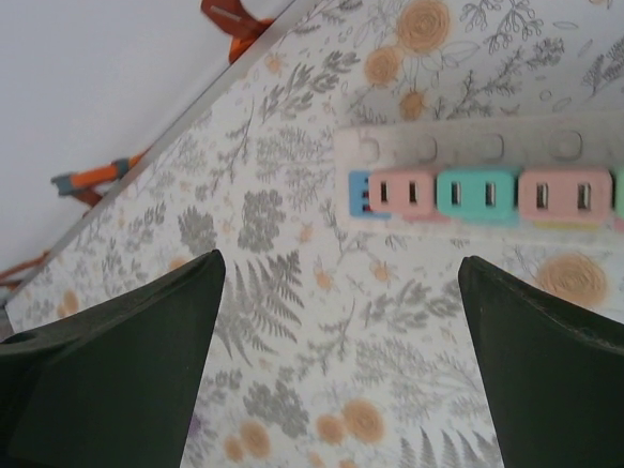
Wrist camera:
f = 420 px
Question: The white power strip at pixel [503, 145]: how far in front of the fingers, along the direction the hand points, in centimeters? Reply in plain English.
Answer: Moving straight along its axis, the tool tip reaches the level of the white power strip at pixel [503, 145] after 11 centimeters.

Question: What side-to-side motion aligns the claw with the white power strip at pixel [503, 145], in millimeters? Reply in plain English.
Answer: Measured left/right from the fingertips, the white power strip at pixel [503, 145] sits 97 millimeters right.

